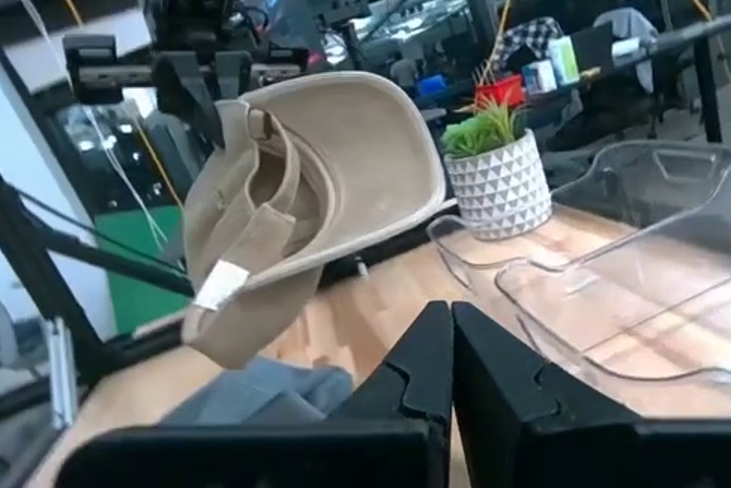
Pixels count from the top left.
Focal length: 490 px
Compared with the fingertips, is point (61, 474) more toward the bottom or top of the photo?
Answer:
bottom
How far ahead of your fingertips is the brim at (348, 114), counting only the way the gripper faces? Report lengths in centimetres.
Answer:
28.1 cm
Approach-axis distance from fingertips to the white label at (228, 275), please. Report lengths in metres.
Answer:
0.184 m
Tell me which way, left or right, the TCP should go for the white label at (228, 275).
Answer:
left
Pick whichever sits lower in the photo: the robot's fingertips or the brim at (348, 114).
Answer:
the robot's fingertips
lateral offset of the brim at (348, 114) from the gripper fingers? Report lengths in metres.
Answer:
0.058 m left
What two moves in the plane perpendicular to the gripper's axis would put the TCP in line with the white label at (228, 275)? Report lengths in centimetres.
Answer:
12.6 cm left; 7.3 cm down
